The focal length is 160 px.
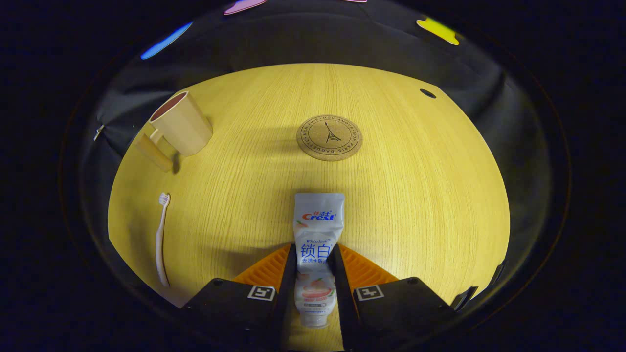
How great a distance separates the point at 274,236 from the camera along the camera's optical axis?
0.15 meters

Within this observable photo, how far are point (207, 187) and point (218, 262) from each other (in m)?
0.11

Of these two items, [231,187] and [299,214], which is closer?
[299,214]

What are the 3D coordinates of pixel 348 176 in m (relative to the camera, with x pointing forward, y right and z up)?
(0.189, 0.043, 0.006)

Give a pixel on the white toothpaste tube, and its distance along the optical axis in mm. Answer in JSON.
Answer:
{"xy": [317, 244], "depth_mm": 120}

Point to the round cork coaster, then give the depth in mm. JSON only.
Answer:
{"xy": [329, 137], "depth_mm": 217}

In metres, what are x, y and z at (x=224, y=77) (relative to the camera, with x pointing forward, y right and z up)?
(0.376, -0.319, 0.415)

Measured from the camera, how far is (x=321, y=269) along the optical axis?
10.9cm

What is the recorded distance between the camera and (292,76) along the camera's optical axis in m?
0.33

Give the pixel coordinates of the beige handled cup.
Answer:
(182, 128)

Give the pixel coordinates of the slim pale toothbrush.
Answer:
(159,238)

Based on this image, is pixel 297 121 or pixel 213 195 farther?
pixel 297 121

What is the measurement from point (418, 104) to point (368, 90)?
0.13 m

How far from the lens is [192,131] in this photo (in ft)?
0.58

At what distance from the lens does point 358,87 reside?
29.4 centimetres

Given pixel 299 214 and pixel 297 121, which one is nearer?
pixel 299 214

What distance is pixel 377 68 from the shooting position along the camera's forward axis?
0.37 m

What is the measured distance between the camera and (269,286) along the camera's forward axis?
7.4 cm

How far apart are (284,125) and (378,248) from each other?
23.3 centimetres

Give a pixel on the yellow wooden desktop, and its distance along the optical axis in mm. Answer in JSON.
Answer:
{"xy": [415, 195], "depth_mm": 173}

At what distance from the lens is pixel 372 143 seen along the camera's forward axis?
0.21m

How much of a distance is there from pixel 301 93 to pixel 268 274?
343 millimetres
